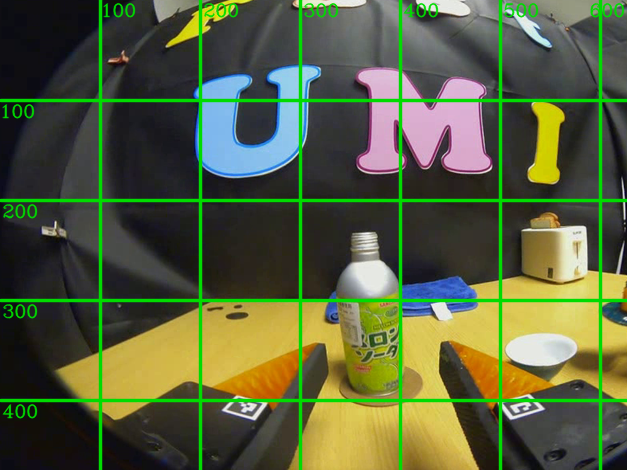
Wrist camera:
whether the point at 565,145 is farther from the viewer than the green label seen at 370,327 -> Yes
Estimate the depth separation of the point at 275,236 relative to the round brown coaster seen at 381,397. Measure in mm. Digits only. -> 321
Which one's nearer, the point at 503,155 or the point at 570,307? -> point at 570,307
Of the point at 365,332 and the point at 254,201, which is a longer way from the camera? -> point at 254,201
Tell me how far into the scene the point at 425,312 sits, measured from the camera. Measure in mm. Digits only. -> 423
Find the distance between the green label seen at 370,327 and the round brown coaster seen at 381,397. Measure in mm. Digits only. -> 100
